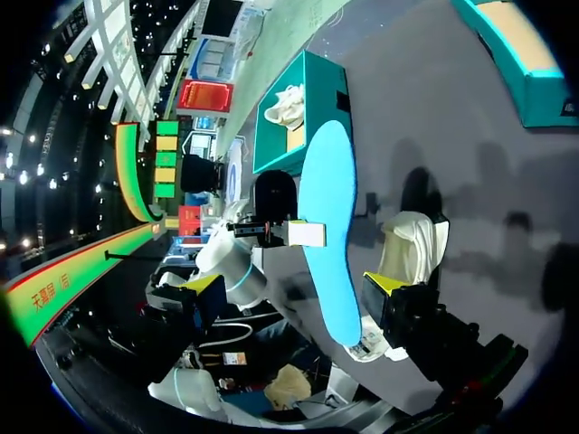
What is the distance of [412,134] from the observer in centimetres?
29.5

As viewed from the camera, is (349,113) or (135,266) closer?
(349,113)

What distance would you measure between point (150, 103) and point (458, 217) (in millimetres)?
9515

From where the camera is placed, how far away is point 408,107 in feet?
0.964

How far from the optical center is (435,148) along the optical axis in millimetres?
256

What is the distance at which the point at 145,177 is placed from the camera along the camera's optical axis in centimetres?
606.4

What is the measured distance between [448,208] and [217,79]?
8303 millimetres

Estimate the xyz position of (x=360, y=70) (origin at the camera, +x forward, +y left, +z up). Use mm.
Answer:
(394, -179, 367)

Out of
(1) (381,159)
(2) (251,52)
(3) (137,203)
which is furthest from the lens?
(3) (137,203)

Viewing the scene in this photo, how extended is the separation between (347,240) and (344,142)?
0.089 meters

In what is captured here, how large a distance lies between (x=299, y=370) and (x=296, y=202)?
2.238 metres

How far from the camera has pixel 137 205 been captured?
588.7 centimetres

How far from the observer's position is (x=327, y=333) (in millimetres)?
501

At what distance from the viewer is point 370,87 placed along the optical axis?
37.3cm

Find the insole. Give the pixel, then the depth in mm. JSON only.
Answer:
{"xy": [328, 225], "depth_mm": 176}

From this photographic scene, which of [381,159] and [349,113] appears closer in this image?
[381,159]

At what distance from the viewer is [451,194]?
0.234 m

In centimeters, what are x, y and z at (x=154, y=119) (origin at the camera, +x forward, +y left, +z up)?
(588.8, 589.2, 374.3)
